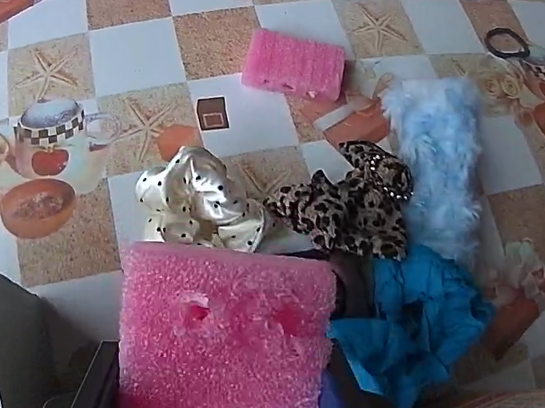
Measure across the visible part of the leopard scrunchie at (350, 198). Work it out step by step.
True size ≈ 7.7 cm
Edges: (275, 190), (405, 203)
Apparent size = sqrt((405 - 275)^2 + (203 - 190)^2) = 131 px
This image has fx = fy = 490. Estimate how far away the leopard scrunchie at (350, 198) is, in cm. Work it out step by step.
Depth = focal length * true size / apparent size = 490 * 7.7 / 131 = 28.8 cm
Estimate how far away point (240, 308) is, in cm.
10.3
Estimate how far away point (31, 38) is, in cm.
34.6
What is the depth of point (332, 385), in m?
0.099
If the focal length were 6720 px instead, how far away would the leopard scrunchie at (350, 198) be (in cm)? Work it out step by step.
Depth = focal length * true size / apparent size = 6720 * 7.7 / 131 = 395.0 cm
